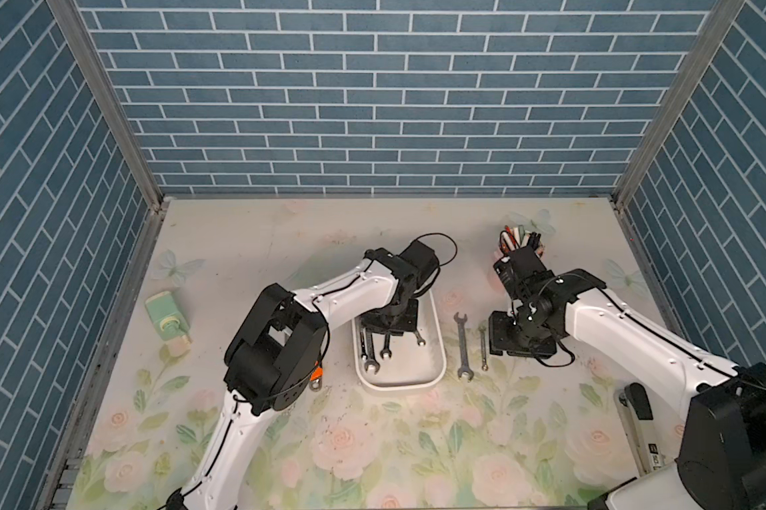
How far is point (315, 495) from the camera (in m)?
0.802
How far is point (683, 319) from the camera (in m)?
1.054
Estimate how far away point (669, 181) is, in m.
1.092
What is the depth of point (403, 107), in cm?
106.3
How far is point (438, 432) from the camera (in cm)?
86.9
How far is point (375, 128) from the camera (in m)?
1.110
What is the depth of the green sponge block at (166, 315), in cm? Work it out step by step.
Physical size ≈ 9.8 cm
Endpoints: (156, 292), (175, 338)
Size in pixels = √((175 - 156)² + (338 - 292)²) = 50 px
Focal length ≈ 490 px
Depth = focal length · physical size / size in pixels = 490 · 9.8 / 50 = 96.0 cm
